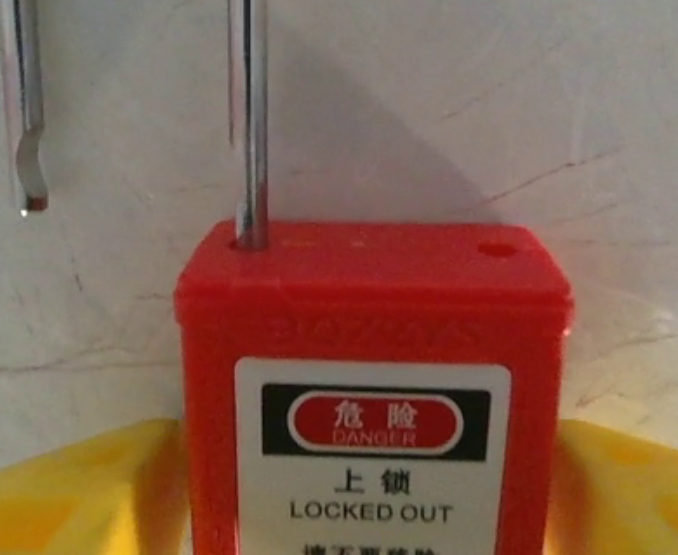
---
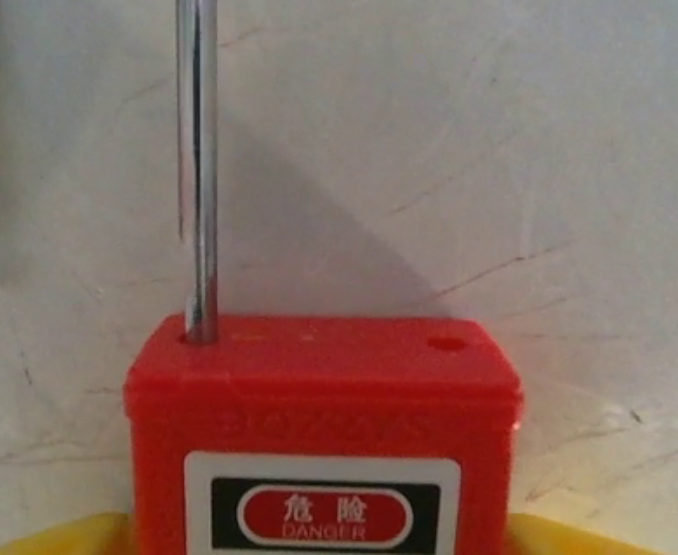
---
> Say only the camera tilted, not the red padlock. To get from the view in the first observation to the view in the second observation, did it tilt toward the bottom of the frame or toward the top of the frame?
toward the top of the frame
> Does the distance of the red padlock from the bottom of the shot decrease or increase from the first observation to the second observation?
decrease
